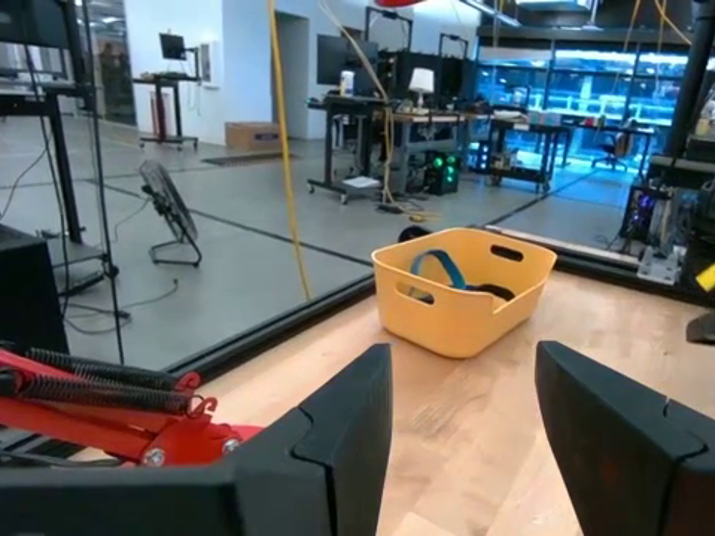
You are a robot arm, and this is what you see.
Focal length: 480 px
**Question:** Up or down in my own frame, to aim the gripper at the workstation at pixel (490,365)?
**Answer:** down

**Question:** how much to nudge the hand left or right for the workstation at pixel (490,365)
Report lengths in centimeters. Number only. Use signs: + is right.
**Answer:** +5.9

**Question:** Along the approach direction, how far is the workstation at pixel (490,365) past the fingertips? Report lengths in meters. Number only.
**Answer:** 0.307

